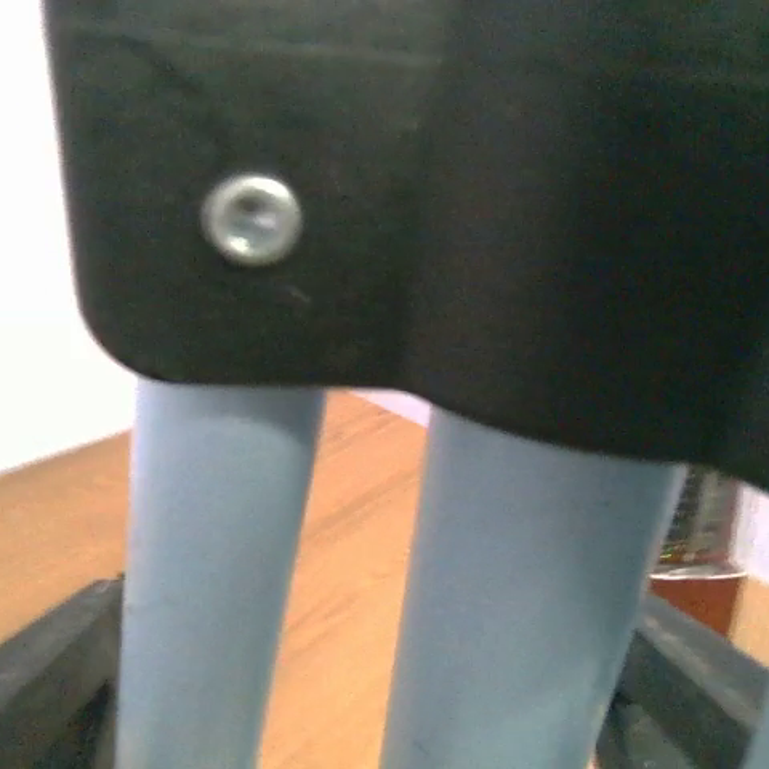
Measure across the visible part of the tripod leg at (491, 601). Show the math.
Real span ≈ 2.3 cm
Edge pixels: (408, 589), (633, 623)
Span in the image = sqrt((633 - 408)^2 + (623 - 589)^2) = 228 px
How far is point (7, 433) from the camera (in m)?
0.548
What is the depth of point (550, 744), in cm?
6.2
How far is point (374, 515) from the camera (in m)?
0.533
